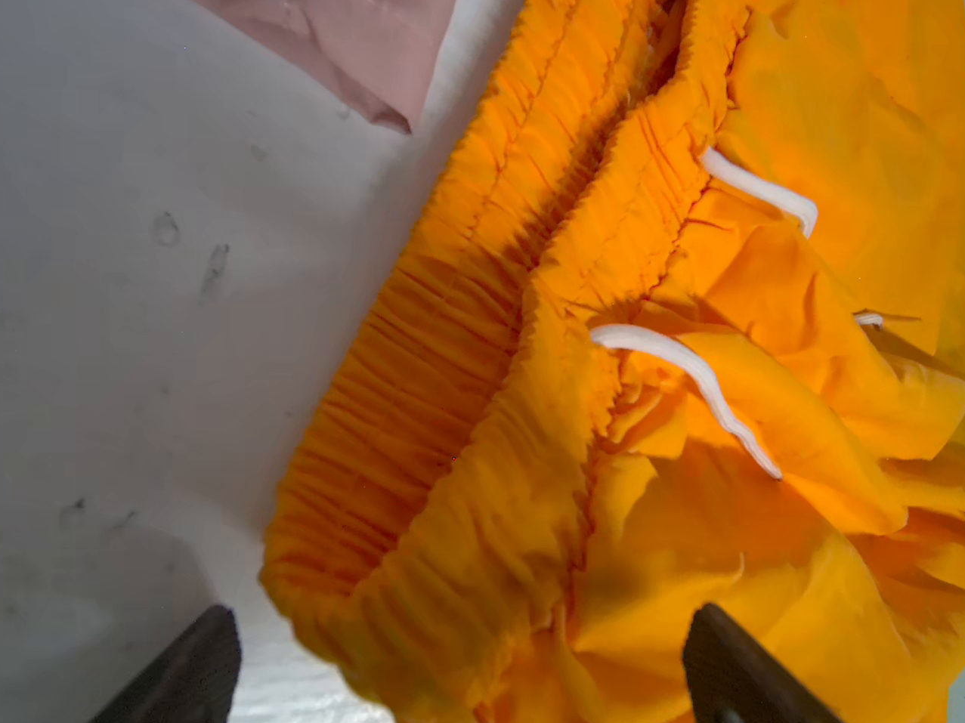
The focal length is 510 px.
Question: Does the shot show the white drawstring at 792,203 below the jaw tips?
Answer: no

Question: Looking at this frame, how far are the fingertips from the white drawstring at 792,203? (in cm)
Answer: ~15.6 centimetres

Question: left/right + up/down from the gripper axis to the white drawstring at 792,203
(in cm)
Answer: right by 10.8 centimetres, then up by 5.1 centimetres

